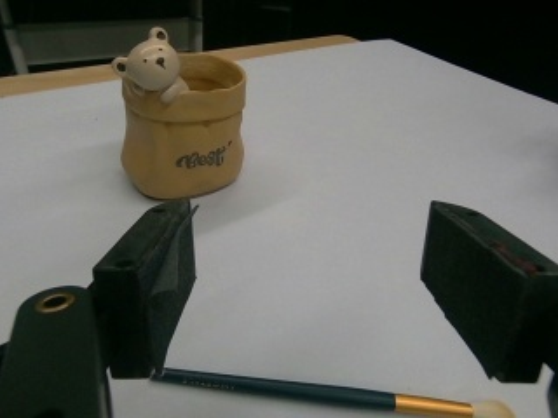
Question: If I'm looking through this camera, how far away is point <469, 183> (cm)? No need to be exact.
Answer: 33cm.

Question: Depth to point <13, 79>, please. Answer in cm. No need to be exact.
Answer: 41cm.

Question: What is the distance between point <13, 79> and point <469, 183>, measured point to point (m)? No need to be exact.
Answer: 0.49m.

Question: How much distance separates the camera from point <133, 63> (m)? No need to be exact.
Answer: 0.20m.

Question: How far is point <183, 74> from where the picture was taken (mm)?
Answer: 270mm.

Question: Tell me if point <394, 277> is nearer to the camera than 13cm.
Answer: No.

